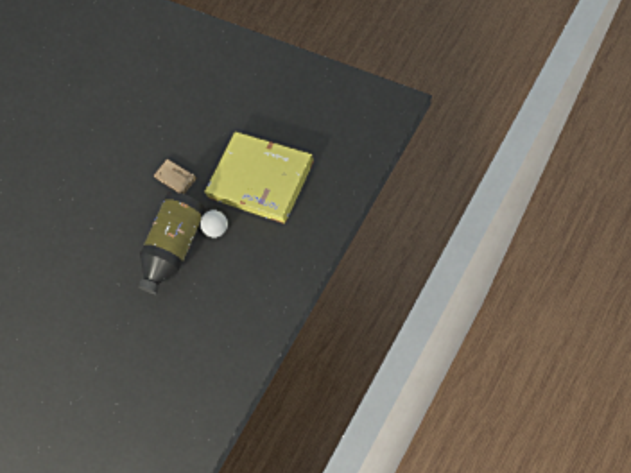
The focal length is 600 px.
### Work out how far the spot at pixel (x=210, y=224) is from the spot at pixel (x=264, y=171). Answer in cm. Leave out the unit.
13

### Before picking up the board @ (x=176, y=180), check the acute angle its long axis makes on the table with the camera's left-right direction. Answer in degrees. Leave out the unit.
35

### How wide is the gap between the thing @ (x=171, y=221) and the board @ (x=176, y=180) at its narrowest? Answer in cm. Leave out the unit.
2

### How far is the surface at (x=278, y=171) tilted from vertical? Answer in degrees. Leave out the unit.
90

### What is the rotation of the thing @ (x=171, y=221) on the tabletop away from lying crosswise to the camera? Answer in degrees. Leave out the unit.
70

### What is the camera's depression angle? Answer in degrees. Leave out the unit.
65

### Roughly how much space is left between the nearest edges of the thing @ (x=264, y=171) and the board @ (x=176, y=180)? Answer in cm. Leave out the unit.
4

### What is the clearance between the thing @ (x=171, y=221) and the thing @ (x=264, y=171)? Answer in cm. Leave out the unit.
3

